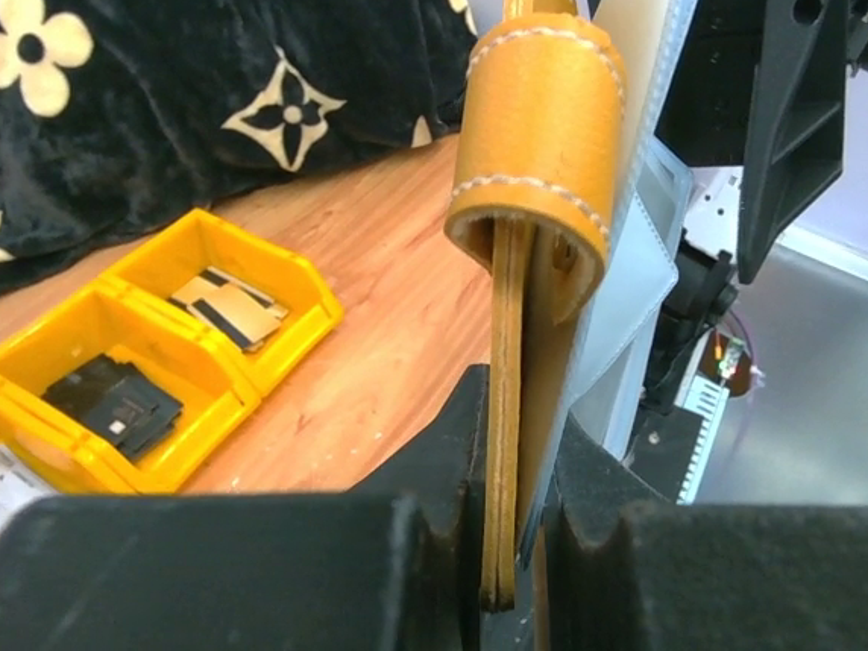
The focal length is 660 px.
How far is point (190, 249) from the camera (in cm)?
66.4
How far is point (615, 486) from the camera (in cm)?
8.2
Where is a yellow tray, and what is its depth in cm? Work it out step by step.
Position in the image: (201, 242)
Opposite edges: (158, 235), (311, 347)
Size in the image = √((311 - 158)² + (347 - 235)²) = 190 px
Real size ≈ 18.7 cm
Depth = focal length × real size / size in the image = 660 × 18.7 / 190 = 65.0 cm
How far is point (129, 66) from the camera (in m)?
0.618
